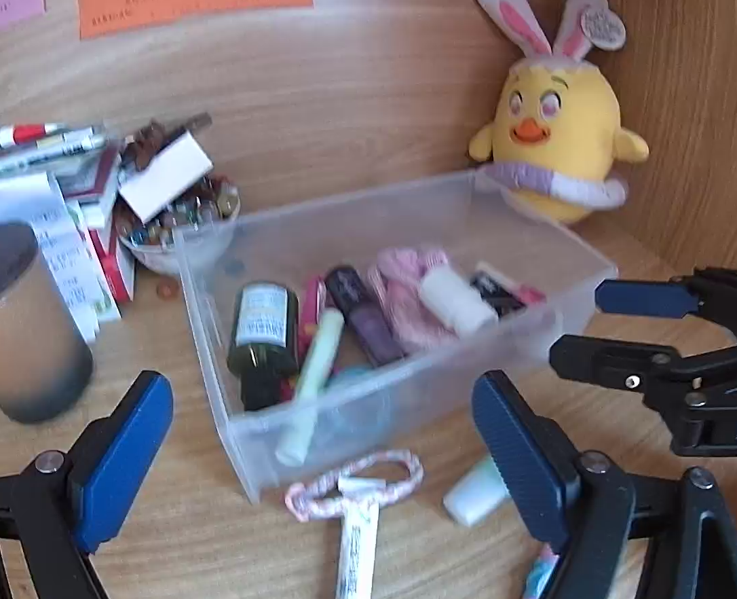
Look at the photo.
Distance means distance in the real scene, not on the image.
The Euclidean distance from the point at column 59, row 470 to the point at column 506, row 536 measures 20.8cm.
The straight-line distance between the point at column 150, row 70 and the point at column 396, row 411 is 33.0cm.
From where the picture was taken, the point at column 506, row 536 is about 18.9cm away.
